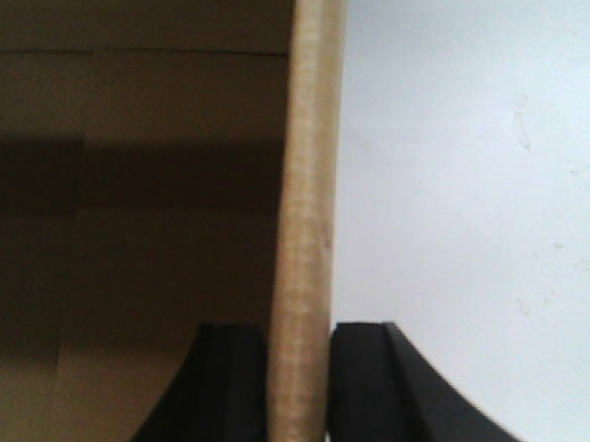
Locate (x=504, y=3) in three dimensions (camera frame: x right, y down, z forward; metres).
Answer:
(0.162, -0.168, 0.442)

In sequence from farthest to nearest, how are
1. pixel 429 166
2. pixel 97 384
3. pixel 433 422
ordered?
1. pixel 429 166
2. pixel 97 384
3. pixel 433 422

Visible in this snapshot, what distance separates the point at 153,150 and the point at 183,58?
0.199ft

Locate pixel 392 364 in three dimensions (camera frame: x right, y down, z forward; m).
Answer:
(0.017, 0.024, 0.098)

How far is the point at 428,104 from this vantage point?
419mm

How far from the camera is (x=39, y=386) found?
32.6 centimetres

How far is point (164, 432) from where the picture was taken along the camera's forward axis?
0.273 ft

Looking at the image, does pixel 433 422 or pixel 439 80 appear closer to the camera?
pixel 433 422

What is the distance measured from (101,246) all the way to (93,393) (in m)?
0.085

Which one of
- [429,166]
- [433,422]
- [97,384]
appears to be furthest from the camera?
[429,166]

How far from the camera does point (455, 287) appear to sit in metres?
0.379

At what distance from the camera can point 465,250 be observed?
386mm

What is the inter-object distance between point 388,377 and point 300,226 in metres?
0.029

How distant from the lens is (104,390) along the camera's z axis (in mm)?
322

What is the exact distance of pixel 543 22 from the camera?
0.436 metres

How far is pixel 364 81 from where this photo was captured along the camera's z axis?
42.7 cm

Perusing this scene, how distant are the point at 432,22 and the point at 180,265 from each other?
0.889ft

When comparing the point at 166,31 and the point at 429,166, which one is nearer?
the point at 166,31

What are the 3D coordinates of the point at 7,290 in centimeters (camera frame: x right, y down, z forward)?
(-17.3, 4.2, 34.5)

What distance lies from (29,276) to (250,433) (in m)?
0.302

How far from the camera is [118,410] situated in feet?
1.046

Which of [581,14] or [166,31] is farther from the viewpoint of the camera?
[581,14]

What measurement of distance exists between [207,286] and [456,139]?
20.7 cm
